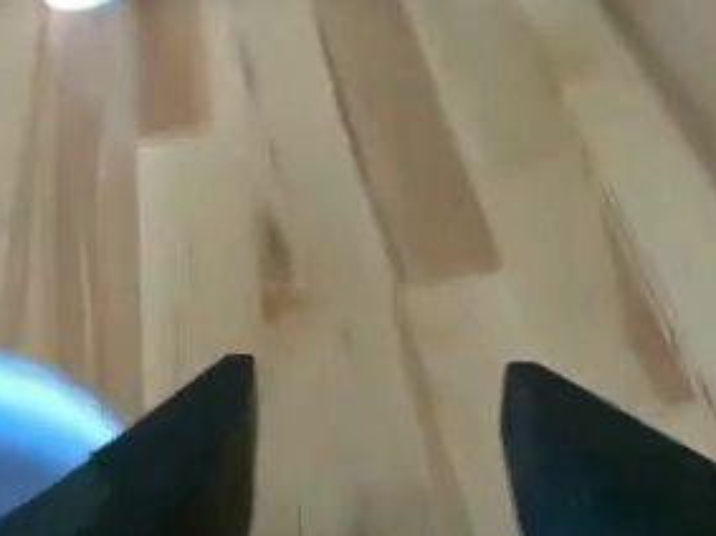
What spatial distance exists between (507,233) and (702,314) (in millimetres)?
74

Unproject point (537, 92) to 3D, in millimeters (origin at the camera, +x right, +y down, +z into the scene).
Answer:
(78, -77, 363)

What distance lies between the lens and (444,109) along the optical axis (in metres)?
0.360

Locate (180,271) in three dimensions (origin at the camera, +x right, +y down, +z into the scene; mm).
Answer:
(-69, 1, 314)

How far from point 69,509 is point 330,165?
28.6 centimetres

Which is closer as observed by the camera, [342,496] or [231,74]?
[342,496]

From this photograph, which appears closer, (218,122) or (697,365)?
(697,365)

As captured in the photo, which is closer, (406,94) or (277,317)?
(277,317)

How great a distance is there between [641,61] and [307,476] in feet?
0.789

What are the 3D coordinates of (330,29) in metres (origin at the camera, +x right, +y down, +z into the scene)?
(-0.014, -0.117, 0.399)

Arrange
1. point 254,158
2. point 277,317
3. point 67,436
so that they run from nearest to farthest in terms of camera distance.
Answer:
1. point 67,436
2. point 277,317
3. point 254,158

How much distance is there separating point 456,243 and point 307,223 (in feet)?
0.193

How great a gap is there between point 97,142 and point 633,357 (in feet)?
0.787

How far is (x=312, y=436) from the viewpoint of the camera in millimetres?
269

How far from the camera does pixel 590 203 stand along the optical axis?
0.323 metres

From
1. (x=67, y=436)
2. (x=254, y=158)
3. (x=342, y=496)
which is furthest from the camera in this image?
(x=254, y=158)

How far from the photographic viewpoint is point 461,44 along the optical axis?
0.386 meters

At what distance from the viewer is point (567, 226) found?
0.317 meters

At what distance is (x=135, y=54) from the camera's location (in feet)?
1.304

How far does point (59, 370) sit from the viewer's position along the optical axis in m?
0.289

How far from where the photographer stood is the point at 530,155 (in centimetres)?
34.0

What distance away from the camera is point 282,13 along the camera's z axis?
409 mm

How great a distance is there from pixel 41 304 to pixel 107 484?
0.259 m
